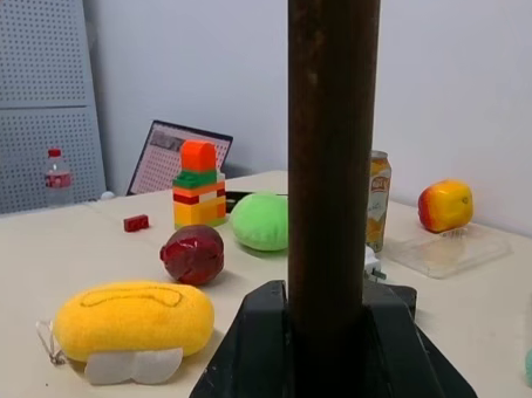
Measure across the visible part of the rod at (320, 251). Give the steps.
Physical size ≈ 1.2 cm
Edges: (290, 251), (363, 251)
Size in the image = 363 - 290 = 73 px
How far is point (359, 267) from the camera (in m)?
0.074
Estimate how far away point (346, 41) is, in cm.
6.3
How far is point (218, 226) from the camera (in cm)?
67.8
